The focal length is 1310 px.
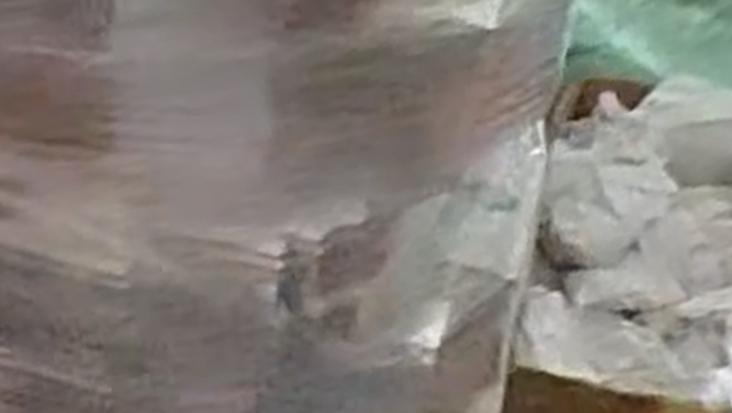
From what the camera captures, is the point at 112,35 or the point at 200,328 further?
the point at 200,328

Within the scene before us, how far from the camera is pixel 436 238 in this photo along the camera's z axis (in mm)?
877

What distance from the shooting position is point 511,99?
0.75 m

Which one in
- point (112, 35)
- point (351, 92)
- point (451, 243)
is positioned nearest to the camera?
point (112, 35)

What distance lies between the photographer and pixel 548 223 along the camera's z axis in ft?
4.62

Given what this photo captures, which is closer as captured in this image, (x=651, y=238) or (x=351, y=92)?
(x=351, y=92)

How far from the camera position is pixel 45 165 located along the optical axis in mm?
683

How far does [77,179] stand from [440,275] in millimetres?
277

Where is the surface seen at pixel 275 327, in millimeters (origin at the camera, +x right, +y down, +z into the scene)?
(-52, 69, 744)

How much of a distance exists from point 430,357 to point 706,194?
757 millimetres

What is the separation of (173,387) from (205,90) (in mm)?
191

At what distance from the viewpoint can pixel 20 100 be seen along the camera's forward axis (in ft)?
2.11

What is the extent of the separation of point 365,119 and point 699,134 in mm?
940

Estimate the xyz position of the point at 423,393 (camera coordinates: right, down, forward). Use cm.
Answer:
(3.7, 12.2, 86.3)

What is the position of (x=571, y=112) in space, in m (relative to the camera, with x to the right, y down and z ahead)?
(0.246, -0.114, 1.616)

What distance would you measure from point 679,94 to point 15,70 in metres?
1.12

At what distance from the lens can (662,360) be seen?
124.7cm

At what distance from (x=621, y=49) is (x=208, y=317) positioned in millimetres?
1256

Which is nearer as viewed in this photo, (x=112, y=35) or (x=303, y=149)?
(x=112, y=35)

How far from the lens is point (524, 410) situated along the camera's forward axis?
3.851 feet

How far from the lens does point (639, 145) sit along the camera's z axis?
5.020 ft

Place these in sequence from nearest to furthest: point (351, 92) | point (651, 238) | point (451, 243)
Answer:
point (351, 92)
point (451, 243)
point (651, 238)

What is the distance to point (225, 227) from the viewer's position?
0.71 meters
